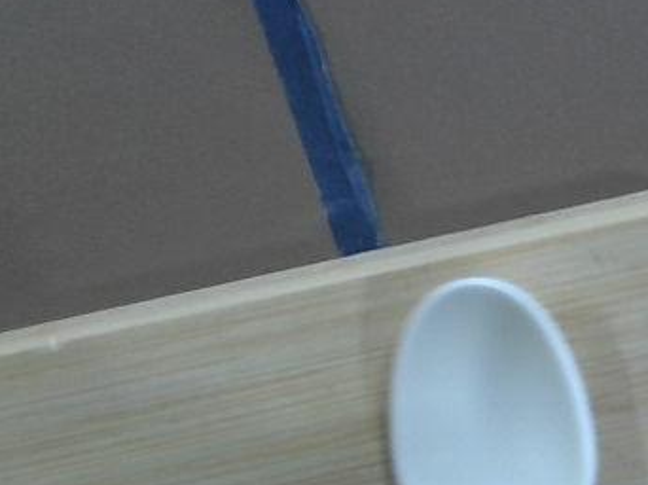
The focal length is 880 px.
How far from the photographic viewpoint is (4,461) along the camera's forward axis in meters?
0.166

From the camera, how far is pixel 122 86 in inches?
6.76

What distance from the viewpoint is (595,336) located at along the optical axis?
15.3cm

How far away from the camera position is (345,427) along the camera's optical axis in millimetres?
159

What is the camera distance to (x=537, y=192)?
0.546 ft

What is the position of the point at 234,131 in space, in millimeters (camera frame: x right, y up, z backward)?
(-17, 21, -171)

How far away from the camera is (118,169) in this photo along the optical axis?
0.570ft

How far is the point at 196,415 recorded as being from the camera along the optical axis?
16.1 cm

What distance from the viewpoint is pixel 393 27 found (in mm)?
165

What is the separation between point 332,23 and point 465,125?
3.2cm

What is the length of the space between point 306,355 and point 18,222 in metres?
0.063

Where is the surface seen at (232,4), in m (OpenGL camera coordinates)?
(-0.018, 0.045, -0.168)

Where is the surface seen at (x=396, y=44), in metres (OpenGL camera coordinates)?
(0.014, 0.038, -0.166)

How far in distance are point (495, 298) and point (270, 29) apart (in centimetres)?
6.6

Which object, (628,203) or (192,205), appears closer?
(628,203)

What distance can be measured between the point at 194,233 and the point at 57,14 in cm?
4.9

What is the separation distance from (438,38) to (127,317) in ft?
0.250

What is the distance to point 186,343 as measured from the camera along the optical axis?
0.160 meters

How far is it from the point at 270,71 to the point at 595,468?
0.094 meters

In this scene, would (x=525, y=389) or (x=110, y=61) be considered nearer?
(x=525, y=389)
